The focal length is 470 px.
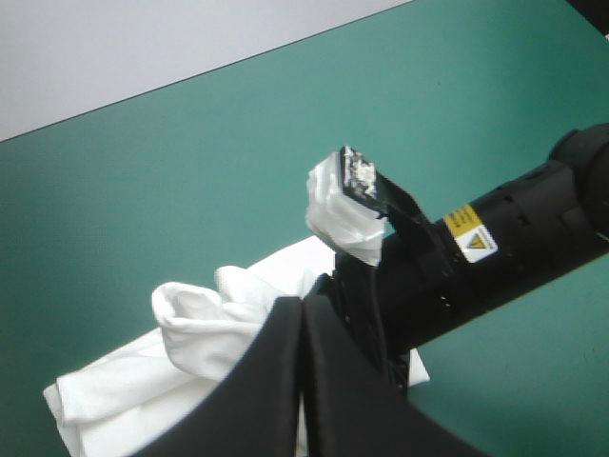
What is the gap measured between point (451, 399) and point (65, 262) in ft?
1.185

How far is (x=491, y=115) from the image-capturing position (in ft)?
1.925

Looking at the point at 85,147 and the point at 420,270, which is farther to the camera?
the point at 85,147

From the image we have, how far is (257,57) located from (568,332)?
0.450 m

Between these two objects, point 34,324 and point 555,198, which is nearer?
point 555,198

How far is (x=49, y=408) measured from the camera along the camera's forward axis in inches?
14.39

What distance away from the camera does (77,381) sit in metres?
0.370

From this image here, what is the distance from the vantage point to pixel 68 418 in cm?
36.1

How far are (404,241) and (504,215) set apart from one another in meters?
0.055

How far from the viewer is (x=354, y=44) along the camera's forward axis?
610mm

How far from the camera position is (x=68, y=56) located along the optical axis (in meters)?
0.529

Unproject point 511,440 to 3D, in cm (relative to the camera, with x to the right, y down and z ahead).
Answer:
(18.0, 20.2, 40.7)

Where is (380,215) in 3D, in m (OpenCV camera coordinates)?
(0.039, 0.005, 0.233)

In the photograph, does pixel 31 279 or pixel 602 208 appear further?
pixel 31 279

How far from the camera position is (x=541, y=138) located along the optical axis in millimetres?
581

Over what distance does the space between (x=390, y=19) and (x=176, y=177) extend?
37.2cm

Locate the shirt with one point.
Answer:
[190, 333]

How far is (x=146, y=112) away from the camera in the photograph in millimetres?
511
